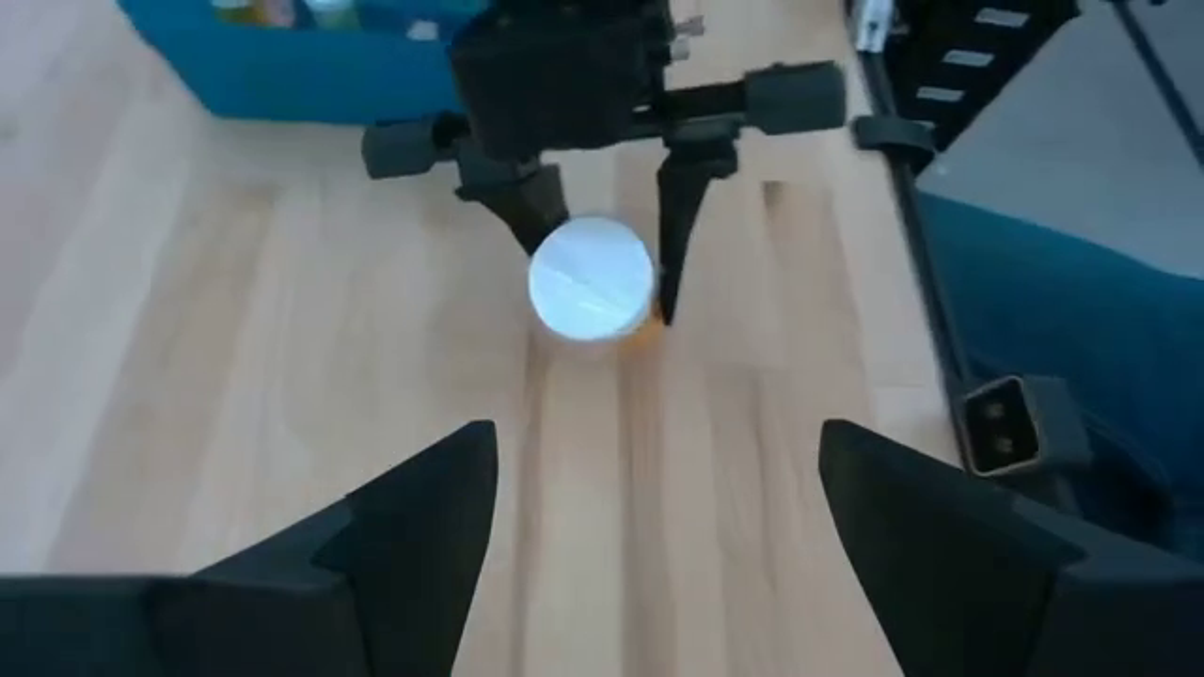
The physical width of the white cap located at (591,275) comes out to 4.5 centimeters.
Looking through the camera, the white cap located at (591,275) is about 21.9 centimeters away.
